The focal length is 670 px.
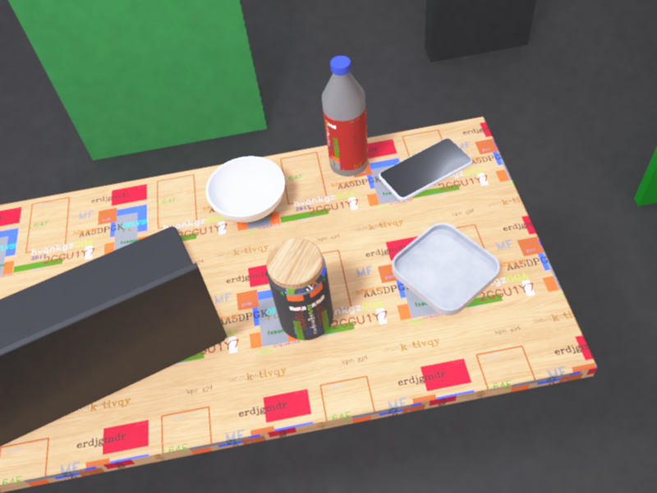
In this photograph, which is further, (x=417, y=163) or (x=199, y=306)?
(x=417, y=163)

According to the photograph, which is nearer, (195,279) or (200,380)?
(195,279)

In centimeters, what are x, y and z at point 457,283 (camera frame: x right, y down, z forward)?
(19.5, 5.5, 100.7)

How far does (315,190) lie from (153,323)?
410 millimetres

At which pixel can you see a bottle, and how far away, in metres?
(345, 120), 1.052 metres

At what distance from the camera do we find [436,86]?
8.727ft

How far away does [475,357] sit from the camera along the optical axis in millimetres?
936

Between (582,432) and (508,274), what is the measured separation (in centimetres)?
99.7

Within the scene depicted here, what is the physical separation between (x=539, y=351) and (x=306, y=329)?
32.7cm

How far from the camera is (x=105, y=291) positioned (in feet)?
3.42

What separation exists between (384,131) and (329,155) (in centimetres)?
143.7

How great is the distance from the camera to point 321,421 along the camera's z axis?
90.1 centimetres

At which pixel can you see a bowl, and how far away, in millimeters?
(245,189), 1153 millimeters

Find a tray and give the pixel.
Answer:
[445,269]

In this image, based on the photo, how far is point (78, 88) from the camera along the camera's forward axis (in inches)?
90.66

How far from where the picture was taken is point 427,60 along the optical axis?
9.054 ft

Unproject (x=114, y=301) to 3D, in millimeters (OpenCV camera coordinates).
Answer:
(-246, 63, 769)

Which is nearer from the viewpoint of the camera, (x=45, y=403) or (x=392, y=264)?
(x=45, y=403)

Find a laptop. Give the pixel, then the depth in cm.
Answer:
[103, 333], 80.5 cm

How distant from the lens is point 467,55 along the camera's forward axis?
2.75m

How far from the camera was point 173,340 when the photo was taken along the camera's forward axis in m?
0.91
